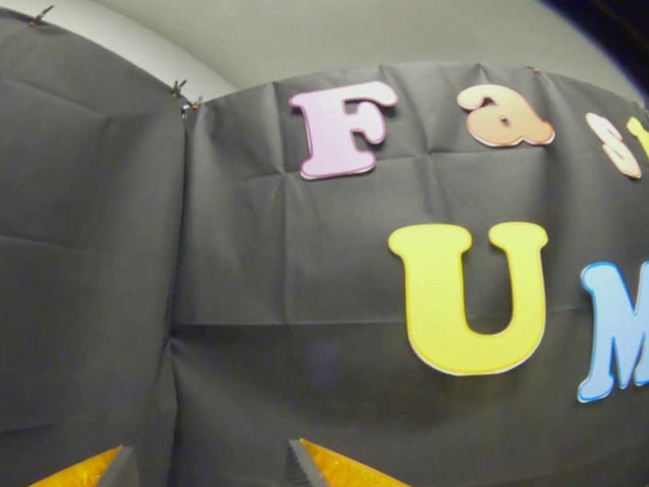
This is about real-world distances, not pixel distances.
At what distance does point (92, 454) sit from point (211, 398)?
307 millimetres

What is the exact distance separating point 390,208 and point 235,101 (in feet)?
2.27

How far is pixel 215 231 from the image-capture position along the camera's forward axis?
0.84m

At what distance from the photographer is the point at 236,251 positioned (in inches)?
31.36

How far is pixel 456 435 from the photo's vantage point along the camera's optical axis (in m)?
0.52

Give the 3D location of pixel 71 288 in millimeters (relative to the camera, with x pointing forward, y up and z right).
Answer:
(510, -85, -485)

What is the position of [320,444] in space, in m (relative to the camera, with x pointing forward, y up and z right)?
(0.560, -0.439, 0.024)

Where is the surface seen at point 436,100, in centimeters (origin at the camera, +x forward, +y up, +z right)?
(82.7, 44.9, 34.5)

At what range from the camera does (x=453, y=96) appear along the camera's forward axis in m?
0.82

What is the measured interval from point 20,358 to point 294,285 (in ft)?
1.91

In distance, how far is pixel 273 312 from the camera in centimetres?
70.2

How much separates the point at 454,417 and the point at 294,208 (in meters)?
0.63

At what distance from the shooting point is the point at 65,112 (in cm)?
58.8

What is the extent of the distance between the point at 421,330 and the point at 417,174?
392 mm

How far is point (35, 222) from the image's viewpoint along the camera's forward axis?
18.41 inches

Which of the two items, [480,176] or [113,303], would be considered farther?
[480,176]

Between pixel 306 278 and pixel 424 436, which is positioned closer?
pixel 424 436

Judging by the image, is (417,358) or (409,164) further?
(409,164)

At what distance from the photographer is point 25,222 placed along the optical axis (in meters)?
0.45

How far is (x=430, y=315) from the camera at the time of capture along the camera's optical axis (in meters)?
0.62

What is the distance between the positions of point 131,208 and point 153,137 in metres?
0.32
